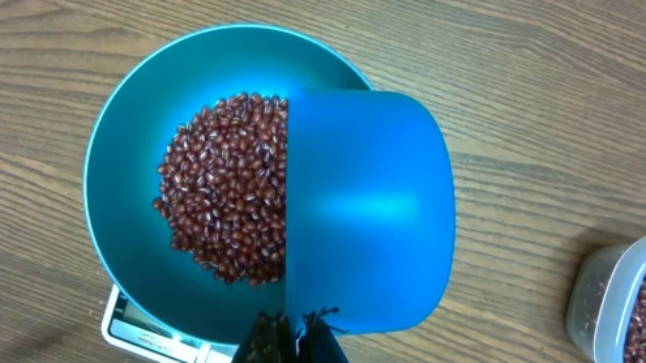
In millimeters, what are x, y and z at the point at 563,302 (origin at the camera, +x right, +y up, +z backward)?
(181, -91, -326)

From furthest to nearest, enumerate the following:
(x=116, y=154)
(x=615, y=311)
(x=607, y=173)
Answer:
(x=607, y=173)
(x=615, y=311)
(x=116, y=154)

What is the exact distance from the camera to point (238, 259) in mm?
263

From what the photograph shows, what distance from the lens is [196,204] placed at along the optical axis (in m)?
0.259

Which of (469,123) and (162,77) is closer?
(162,77)

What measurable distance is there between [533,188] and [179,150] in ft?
0.850

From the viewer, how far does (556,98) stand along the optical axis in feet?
1.084

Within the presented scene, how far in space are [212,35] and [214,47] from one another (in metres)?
0.012

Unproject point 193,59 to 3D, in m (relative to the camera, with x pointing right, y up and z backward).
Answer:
(-0.073, 0.069, -0.235)

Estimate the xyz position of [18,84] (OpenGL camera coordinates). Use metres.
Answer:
(-0.233, 0.075, -0.311)

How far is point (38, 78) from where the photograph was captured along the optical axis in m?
0.311

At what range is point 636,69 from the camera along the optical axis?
1.096 feet

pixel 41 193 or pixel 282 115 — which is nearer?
pixel 282 115

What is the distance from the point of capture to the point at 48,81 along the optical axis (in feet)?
1.023

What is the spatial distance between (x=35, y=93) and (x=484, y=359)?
1.300 ft

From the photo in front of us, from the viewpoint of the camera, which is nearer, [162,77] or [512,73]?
[162,77]

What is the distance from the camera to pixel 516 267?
1.068 ft

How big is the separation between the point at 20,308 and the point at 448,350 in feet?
1.067

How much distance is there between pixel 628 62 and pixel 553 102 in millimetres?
66

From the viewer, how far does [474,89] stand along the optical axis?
0.328m

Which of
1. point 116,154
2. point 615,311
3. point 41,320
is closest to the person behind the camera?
point 116,154

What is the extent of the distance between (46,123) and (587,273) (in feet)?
1.361

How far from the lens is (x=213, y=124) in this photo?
26.6 centimetres
